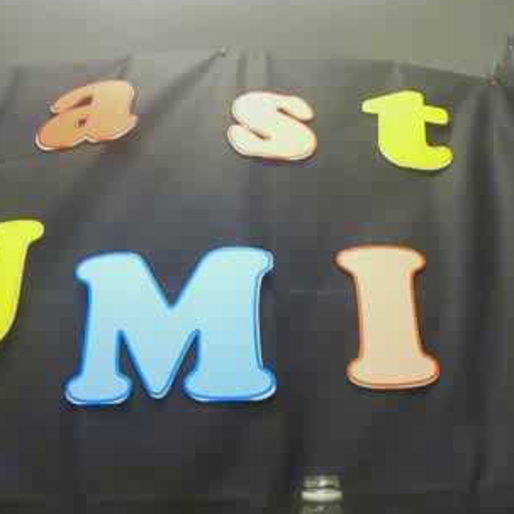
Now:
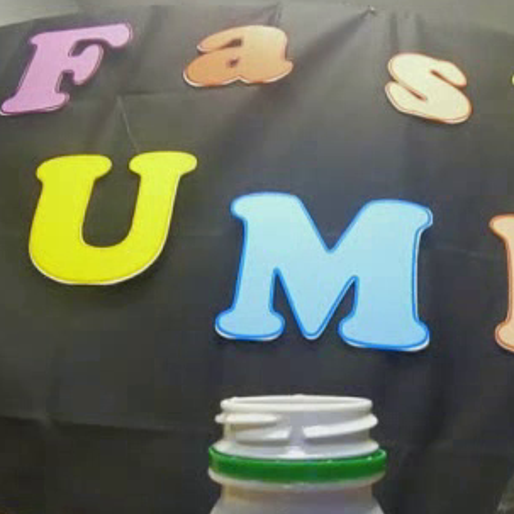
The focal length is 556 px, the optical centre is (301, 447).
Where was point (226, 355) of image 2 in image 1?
[78, 420]
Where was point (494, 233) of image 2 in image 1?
[342, 268]
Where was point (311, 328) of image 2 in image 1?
[157, 387]
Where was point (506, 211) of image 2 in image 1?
[354, 243]
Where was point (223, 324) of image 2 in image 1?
[72, 391]
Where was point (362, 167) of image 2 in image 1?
[205, 216]
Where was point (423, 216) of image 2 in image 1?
[264, 260]
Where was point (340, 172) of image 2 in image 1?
[183, 223]
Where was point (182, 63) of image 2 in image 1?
[35, 127]
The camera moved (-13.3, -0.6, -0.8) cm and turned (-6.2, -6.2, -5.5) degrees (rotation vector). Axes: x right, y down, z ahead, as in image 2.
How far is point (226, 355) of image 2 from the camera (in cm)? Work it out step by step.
Match in image 1: (78, 420)
Lens distortion: too large to triangulate
Estimated depth ≈ 84.8 cm
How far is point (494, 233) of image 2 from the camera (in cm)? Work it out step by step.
Match in image 1: (342, 268)
Lens distortion: too large to triangulate
Estimated depth ≈ 81.6 cm
